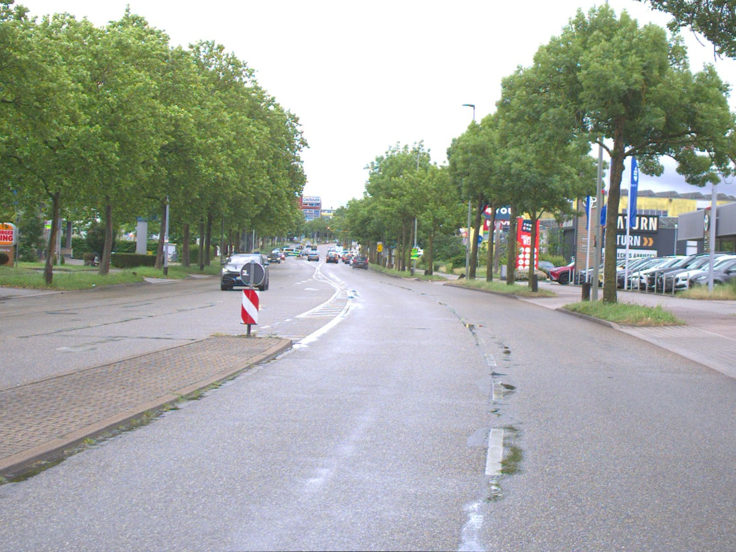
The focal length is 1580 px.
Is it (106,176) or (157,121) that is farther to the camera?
(106,176)

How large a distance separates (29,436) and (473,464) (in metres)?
3.42

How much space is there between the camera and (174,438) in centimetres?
1271

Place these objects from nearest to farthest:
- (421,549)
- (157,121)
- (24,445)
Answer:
(421,549), (24,445), (157,121)

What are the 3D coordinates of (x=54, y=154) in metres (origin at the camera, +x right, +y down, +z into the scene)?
(-11.99, -4.61, 60.17)

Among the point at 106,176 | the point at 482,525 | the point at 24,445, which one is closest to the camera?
the point at 482,525

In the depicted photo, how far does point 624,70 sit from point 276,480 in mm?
30902

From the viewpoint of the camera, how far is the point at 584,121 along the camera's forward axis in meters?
40.5

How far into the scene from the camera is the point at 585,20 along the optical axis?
4325 centimetres

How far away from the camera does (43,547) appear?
26.2 feet

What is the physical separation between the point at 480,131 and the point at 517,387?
53.1 metres

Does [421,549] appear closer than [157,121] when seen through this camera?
Yes

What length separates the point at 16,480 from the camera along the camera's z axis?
33.3 ft

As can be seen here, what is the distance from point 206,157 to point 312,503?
66843 mm

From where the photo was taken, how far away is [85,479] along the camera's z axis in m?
10.4

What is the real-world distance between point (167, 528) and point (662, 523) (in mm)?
2917

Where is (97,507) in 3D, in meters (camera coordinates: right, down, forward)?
(-1.60, 1.36, 9.30)

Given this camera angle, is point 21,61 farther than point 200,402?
Yes

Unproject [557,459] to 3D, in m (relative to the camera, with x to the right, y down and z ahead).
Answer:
(1.45, 1.40, 12.08)

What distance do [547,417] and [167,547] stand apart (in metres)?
7.55

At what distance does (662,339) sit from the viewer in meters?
31.2

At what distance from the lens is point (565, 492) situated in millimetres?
10395

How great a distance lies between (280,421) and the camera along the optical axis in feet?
46.6
